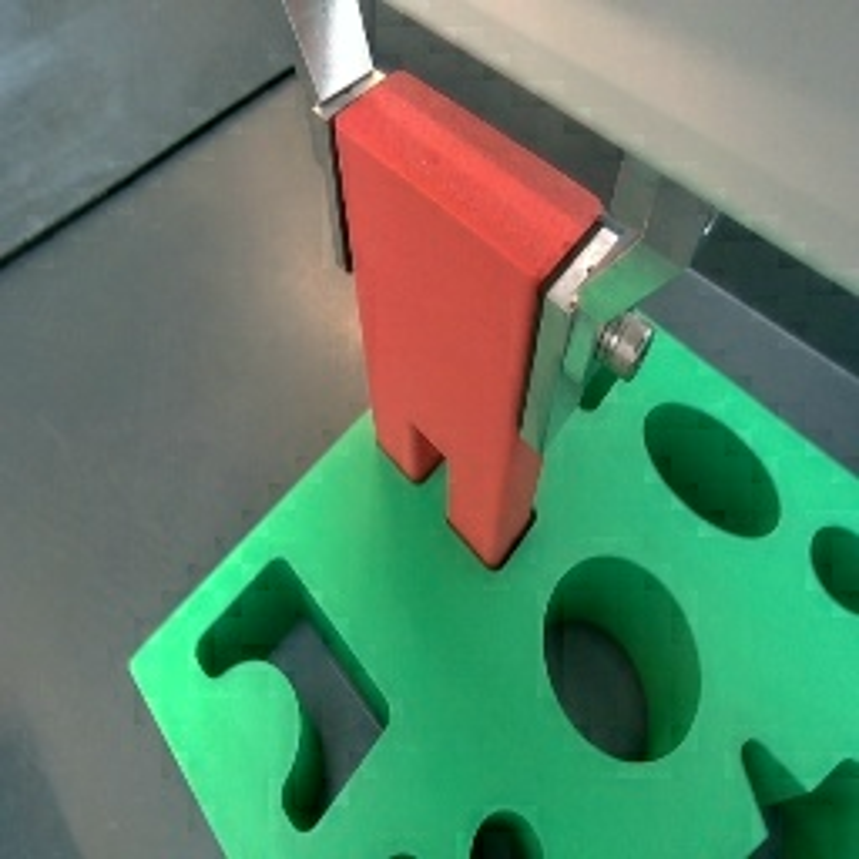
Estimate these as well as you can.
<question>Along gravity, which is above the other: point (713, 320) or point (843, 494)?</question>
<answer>Point (843, 494).</answer>
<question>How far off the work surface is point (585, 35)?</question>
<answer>7.4 in.</answer>
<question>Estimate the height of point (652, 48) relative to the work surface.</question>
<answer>7.4 in.</answer>
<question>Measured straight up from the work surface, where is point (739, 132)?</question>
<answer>7.3 in.</answer>
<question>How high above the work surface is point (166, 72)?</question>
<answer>1.1 in.</answer>
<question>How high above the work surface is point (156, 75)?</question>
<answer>1.1 in.</answer>
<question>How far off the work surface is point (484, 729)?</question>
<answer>2.0 in.</answer>
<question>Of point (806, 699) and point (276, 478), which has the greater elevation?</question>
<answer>Point (806, 699).</answer>
